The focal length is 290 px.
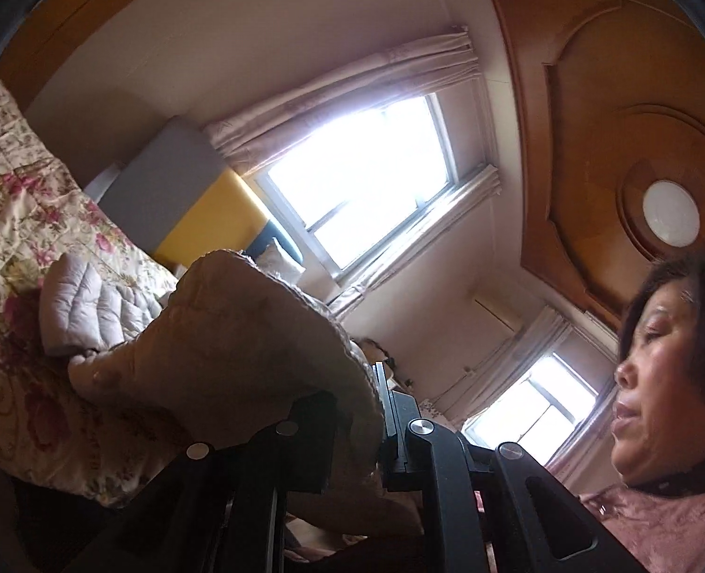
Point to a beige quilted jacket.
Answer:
(224, 344)

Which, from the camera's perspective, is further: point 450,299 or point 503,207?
point 450,299

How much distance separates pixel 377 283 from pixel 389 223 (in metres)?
0.546

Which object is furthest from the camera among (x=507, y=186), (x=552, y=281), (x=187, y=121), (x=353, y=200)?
(x=552, y=281)

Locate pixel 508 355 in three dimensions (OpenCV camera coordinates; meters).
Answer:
(1.909, 0.826, 3.105)

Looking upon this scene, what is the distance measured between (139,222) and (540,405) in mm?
4032

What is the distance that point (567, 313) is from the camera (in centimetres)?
295.2

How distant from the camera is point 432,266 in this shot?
9.490 feet

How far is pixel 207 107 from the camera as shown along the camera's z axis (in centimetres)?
115.1

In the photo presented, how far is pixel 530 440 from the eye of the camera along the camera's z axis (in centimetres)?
259.1

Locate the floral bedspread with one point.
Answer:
(31, 222)

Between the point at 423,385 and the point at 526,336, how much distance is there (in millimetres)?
1447

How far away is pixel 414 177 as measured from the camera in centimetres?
230.9

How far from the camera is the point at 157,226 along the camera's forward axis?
1.071 m

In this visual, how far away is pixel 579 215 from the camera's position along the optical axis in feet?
6.591

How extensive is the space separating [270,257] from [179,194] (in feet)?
1.917

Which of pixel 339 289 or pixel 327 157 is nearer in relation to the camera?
pixel 327 157

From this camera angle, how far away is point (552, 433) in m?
2.515

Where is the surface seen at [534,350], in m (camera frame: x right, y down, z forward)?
(2.220, 0.760, 2.970)
